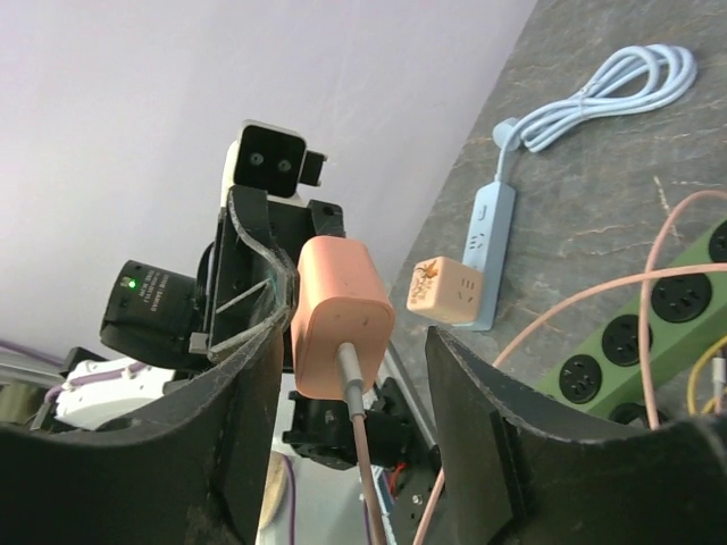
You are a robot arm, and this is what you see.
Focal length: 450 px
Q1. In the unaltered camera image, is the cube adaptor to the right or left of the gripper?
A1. right

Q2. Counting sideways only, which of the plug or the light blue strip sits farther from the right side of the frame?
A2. the plug

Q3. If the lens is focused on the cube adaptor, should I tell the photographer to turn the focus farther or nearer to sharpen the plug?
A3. nearer

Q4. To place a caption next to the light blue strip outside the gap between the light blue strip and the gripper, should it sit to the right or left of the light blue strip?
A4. right

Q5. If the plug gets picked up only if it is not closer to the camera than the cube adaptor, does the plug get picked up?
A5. no

